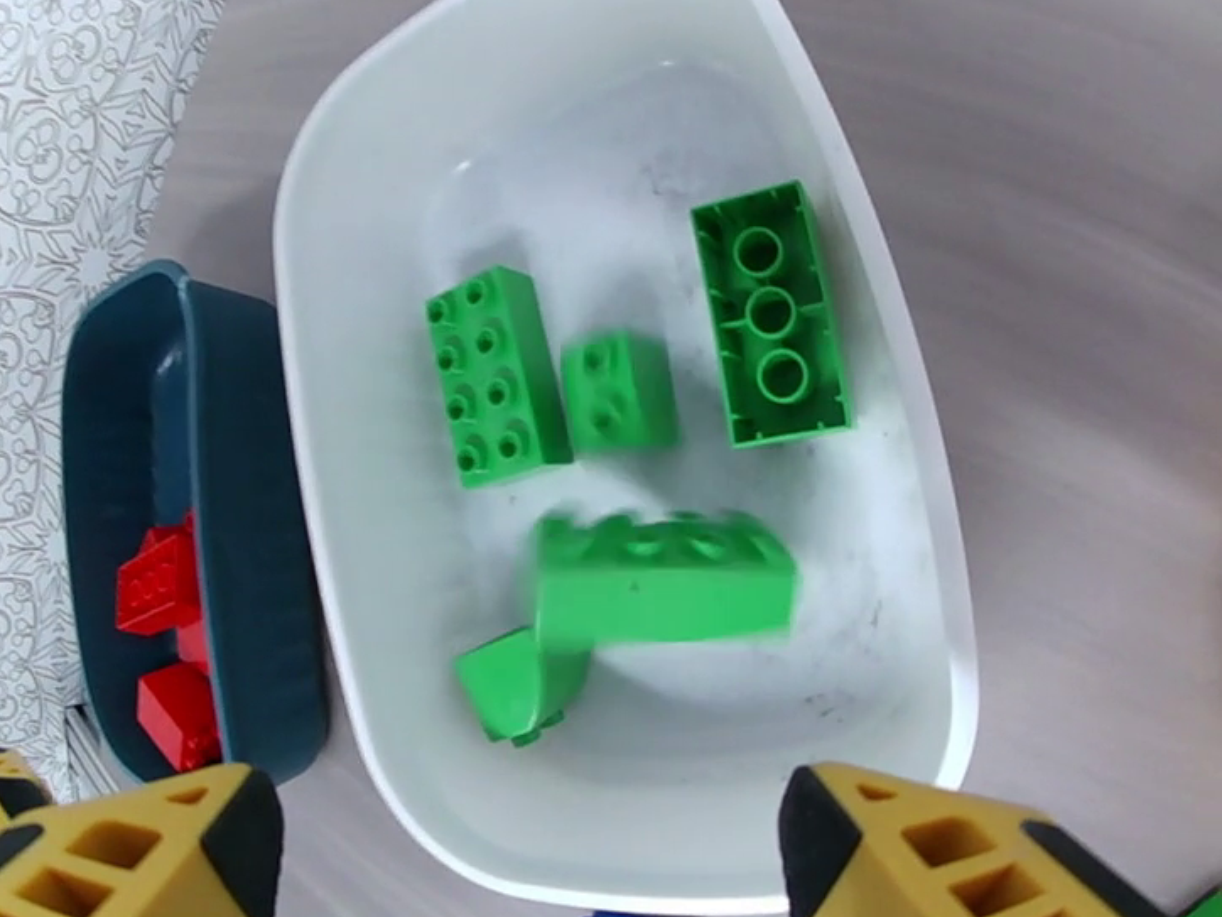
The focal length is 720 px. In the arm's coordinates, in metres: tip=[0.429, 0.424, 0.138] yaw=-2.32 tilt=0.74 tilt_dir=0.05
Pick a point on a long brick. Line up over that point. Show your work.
Long brick: at (667, 576)
Spot straight below the gripper: (778, 640)
Offset right in the picture: about -0.017 m
Offset up in the picture: about 0.023 m
Picture right, in the arm's axes = (cos(yaw), sin(yaw)) = (cos(-2.32), sin(-2.32)) = (-0.681, -0.732)
Picture up, in the arm's axes = (-sin(yaw), cos(yaw)) = (0.732, -0.681)
Move = offset right * picture right + offset up * picture up = -0.017 * (-0.681, -0.732) + 0.023 * (0.732, -0.681) = (0.028, -0.003) m
Goal = tip + move = (0.429, 0.424) + (0.028, -0.003) = (0.457, 0.421) m
Length of the move = sqrt(0.028^2 + (-0.003)^2) = 0.028 m
Lined up before the move (within 0.02 m)? 0.028 >= 0.02, so no
